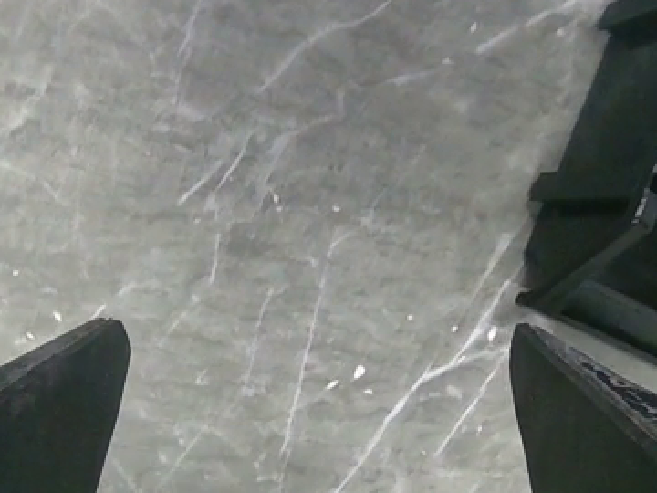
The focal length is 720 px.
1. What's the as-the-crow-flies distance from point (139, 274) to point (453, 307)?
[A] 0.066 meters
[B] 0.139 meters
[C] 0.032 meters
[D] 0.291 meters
B
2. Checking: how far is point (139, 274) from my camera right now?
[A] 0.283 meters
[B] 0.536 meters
A
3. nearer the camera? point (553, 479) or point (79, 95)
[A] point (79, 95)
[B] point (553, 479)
B
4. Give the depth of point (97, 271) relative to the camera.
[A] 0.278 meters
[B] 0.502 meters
A
